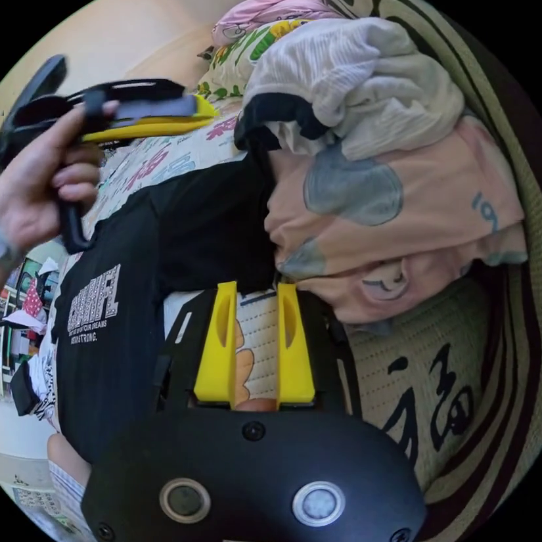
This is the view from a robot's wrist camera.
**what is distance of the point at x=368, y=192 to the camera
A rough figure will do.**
8 centimetres

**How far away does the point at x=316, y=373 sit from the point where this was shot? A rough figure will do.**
6 centimetres

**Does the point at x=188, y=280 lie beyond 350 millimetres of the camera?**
no

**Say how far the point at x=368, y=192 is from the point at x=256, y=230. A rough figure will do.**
11 centimetres

